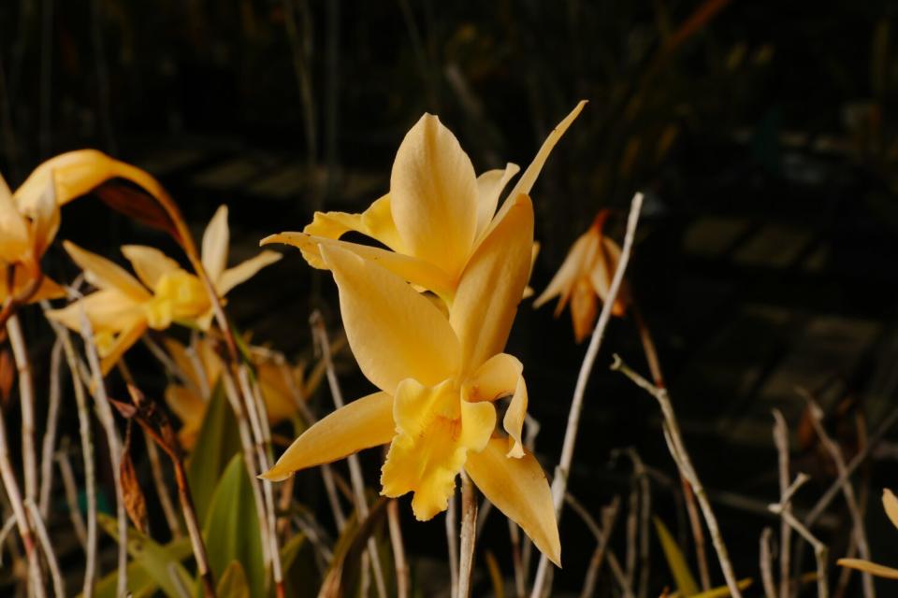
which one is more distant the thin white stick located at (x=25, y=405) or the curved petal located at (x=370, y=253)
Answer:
The thin white stick
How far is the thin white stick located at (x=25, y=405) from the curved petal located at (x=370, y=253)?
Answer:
6.4 inches
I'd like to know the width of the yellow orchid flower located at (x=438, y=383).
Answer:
3.3 inches
